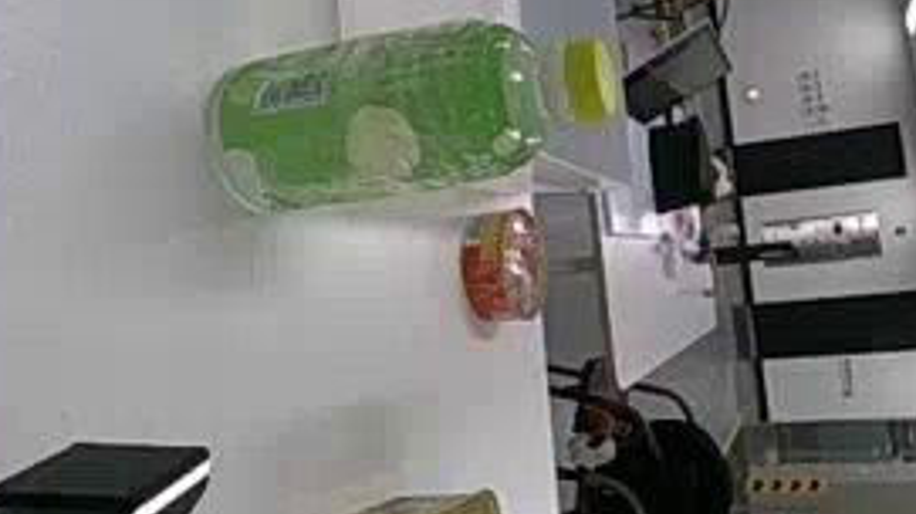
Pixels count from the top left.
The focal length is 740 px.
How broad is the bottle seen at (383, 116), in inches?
2.3 inches
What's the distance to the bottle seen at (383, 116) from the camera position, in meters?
0.258 meters
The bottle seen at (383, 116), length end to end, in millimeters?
155 millimeters
